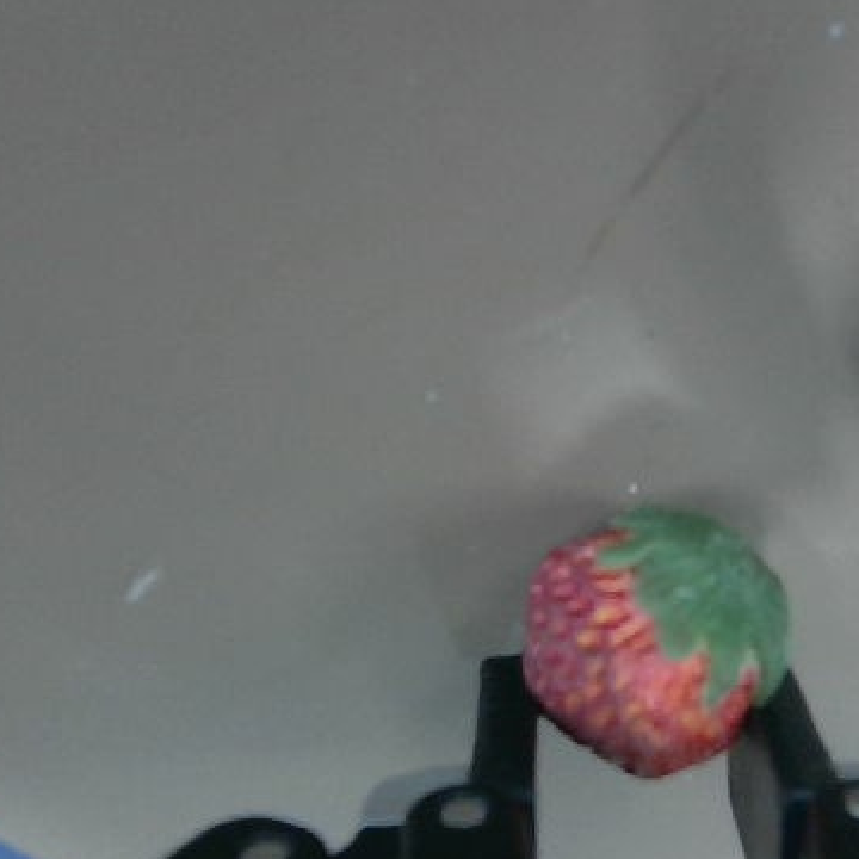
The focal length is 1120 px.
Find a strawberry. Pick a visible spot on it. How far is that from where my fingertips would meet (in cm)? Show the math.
Where the fingertips would meet: at (638, 718), depth ~ 15.9 cm
Strawberry: at (659, 616), depth ~ 13.0 cm
Forward = object depth - fingertip depth = 13.0 - 15.9 = -2.9 cm
Right of the fingertips ~ 0.0 cm
Down from the fingertips ~ -1.9 cm
Distance = sqrt(forward**2 + right**2 + down**2) = sqrt((-2.9)**2 + 0.0**2 + (-1.9)**2) = 3.5 cm
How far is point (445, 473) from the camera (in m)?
0.137
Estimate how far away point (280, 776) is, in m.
0.162
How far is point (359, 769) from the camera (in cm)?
16.6
